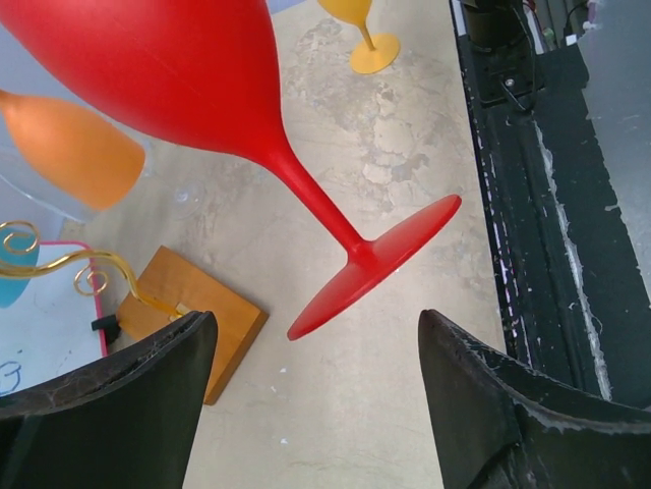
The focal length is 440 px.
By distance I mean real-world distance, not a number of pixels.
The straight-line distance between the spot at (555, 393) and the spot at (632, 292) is 13.8 inches.
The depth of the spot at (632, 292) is 13.9 inches.
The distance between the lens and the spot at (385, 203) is 20.0 inches.
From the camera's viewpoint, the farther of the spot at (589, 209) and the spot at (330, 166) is the spot at (330, 166).
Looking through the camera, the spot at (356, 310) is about 18.4 inches away.
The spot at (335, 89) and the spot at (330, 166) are 5.3 inches apart.
